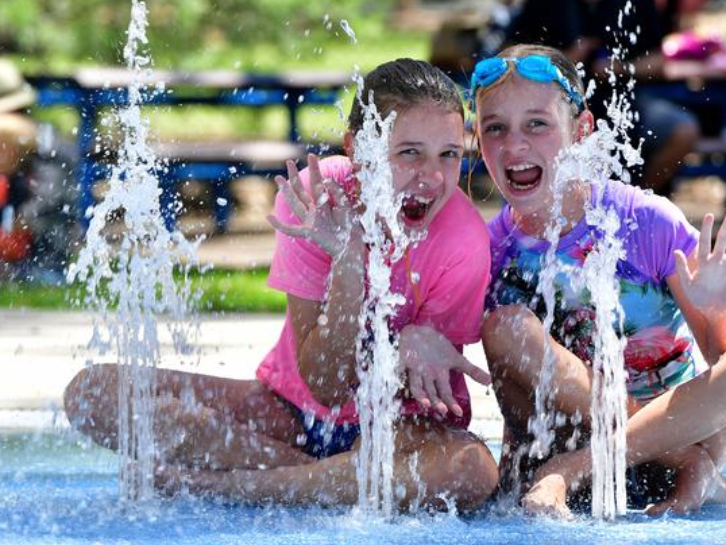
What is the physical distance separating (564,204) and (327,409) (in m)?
0.67

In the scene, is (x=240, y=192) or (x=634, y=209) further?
(x=240, y=192)

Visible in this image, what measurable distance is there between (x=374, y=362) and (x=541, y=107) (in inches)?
30.0

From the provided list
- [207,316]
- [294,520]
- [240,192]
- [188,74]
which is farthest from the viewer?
[240,192]

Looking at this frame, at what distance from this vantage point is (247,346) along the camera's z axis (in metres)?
12.6

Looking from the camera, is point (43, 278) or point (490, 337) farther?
point (43, 278)

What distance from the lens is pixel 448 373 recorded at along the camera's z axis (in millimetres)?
7344

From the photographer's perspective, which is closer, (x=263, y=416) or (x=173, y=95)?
(x=263, y=416)

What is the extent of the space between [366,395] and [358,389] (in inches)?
1.7

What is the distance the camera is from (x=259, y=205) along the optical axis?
2532cm

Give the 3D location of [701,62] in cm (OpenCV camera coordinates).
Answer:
(182, -113, 1980)

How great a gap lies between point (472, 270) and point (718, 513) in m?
0.73

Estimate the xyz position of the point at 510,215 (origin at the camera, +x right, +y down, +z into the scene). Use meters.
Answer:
(0.33, -0.13, 8.08)

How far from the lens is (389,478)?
24.4 ft

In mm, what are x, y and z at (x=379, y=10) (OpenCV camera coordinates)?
(149, -2324, 32492)

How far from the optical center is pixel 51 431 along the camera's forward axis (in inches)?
383

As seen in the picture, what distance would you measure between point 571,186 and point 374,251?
0.61 metres

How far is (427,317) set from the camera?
24.8 feet

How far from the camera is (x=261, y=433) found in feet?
26.2

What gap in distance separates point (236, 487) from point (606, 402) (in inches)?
31.8

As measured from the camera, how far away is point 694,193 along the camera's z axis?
27.0 metres

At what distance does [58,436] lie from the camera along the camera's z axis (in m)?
9.69

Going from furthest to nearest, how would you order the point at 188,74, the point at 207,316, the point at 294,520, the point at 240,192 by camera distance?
the point at 240,192, the point at 188,74, the point at 207,316, the point at 294,520
